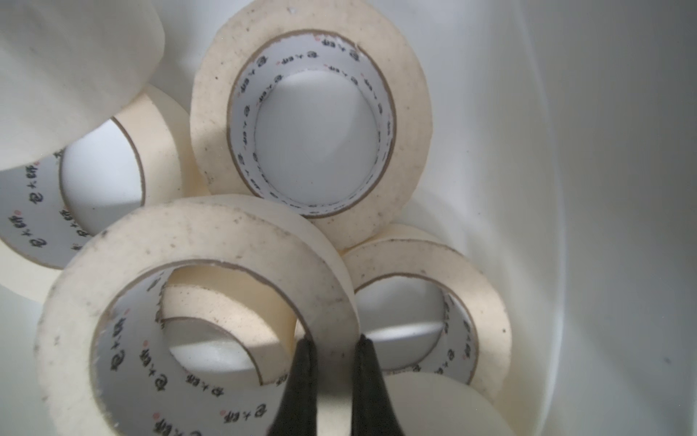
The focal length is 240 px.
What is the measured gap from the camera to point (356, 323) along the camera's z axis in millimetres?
89

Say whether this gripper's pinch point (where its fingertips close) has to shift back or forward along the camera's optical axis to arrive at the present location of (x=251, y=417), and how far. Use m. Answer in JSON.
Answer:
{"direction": "forward", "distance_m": 0.021}

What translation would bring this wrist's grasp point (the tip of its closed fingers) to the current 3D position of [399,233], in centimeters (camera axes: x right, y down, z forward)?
(3.2, -4.1, 3.9)

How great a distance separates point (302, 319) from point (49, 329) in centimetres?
9.2

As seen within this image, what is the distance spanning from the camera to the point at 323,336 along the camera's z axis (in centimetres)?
8.9

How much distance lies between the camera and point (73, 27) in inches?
3.48

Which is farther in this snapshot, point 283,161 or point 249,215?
point 283,161

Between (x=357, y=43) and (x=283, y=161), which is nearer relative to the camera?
(x=357, y=43)

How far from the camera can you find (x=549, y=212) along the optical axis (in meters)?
0.162

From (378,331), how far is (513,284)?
0.098 m

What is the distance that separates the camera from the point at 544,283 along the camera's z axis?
0.167 metres

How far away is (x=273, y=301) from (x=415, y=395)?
0.089m

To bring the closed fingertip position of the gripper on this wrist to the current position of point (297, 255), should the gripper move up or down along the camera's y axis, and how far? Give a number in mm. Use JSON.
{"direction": "up", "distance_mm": 37}

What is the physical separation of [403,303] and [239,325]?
4.13 inches

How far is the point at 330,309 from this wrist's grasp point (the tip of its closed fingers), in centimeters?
2.1

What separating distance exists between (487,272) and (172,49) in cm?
24.2

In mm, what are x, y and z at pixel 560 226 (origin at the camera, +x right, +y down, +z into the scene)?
(148, 8, 163)

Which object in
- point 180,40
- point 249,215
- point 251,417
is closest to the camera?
point 249,215

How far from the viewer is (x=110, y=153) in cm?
15.5

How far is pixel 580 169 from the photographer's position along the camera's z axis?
160 millimetres

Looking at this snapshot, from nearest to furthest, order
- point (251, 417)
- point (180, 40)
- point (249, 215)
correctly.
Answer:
point (249, 215), point (251, 417), point (180, 40)

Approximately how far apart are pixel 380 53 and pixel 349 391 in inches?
5.45

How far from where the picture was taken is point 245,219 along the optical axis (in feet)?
0.276

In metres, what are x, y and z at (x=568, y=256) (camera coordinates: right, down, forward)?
(0.155, 0.027, 0.165)

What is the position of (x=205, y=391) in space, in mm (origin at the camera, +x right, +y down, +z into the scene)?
(-69, 85, 126)

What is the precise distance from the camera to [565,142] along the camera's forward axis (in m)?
0.158
